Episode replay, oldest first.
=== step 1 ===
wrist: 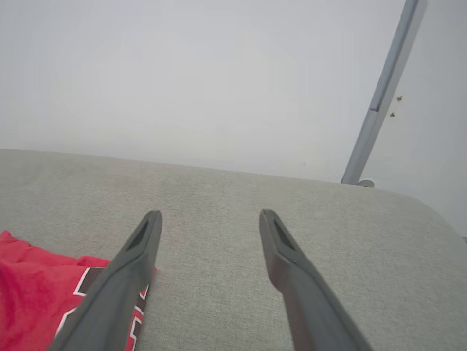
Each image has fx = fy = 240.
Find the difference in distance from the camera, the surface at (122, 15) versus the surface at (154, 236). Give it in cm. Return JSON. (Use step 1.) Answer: {"answer_cm": 39}
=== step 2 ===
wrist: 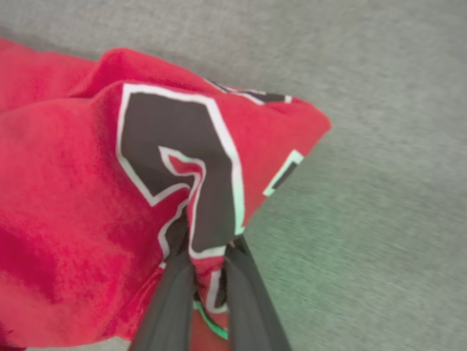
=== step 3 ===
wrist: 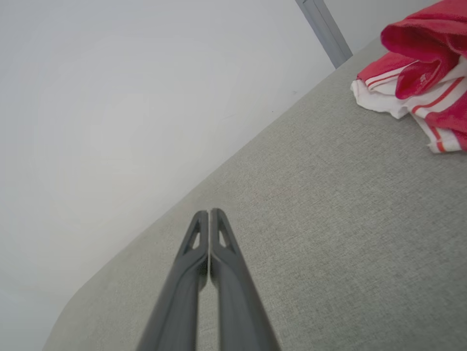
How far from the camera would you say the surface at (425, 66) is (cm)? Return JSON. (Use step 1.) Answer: {"answer_cm": 53}
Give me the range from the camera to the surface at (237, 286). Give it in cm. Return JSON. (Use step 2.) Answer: {"answer_cm": 6}
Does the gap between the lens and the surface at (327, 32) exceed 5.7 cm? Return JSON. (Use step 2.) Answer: {"answer": true}
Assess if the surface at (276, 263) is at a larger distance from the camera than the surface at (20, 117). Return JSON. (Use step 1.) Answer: {"answer": false}
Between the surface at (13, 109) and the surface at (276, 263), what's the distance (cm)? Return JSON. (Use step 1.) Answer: {"answer_cm": 87}
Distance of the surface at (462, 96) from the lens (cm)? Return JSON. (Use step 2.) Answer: {"answer_cm": 11}
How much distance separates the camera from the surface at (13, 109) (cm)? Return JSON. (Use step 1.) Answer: {"answer_cm": 61}
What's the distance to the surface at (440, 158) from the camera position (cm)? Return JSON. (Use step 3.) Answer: {"answer_cm": 20}
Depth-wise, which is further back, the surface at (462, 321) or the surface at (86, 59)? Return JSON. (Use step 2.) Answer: {"answer": "surface at (462, 321)"}
